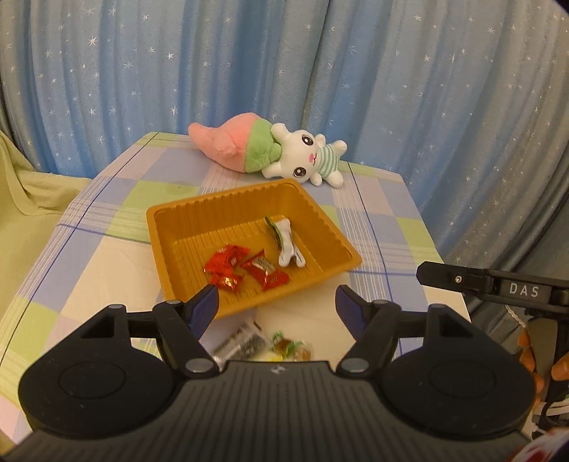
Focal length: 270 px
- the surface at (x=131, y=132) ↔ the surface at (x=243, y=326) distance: 81.6 centimeters.
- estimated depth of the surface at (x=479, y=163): 70.1 centimeters.
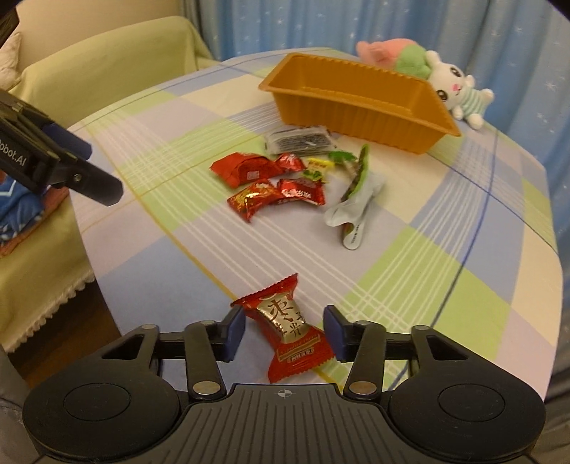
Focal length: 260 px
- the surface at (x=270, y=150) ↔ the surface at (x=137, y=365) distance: 27.3 centimeters.
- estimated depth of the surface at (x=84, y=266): 80.3 centimeters.
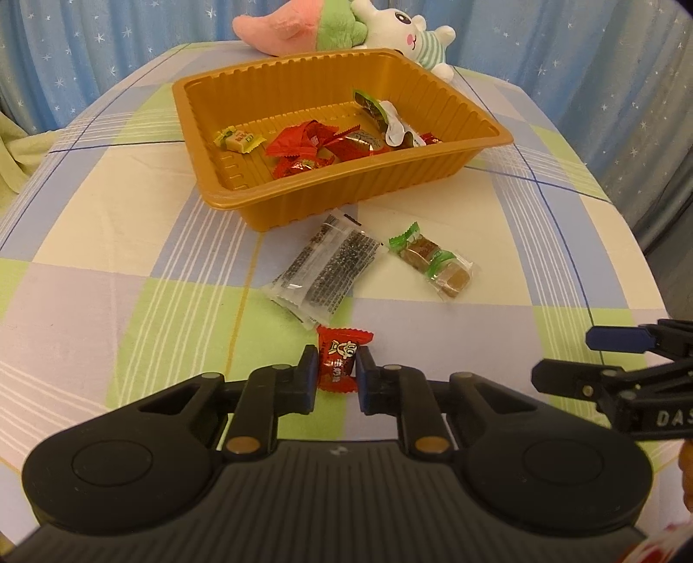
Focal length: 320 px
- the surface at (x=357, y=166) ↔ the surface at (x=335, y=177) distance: 1.8 centimeters.
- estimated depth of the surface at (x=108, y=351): 17.2 centimeters.
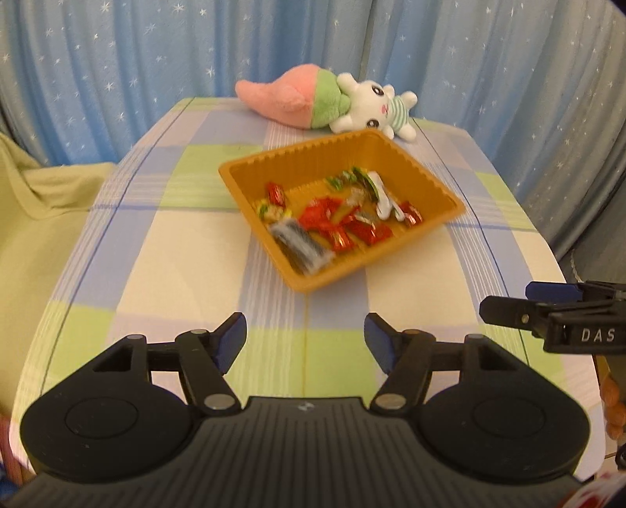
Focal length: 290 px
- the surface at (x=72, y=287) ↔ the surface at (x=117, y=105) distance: 69.6 centimeters.
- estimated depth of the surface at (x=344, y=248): 35.9 centimeters.
